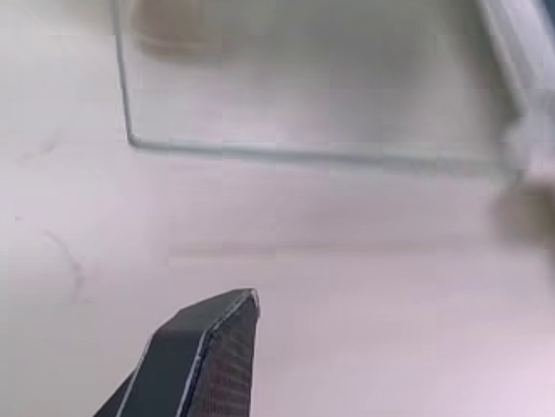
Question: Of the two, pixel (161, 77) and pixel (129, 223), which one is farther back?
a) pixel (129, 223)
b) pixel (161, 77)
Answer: b

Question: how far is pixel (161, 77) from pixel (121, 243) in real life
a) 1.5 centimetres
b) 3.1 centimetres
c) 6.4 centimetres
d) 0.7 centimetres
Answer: c

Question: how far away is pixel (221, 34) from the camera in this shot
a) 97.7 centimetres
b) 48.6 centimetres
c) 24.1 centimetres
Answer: c

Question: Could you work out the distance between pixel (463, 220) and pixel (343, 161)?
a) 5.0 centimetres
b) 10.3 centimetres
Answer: a

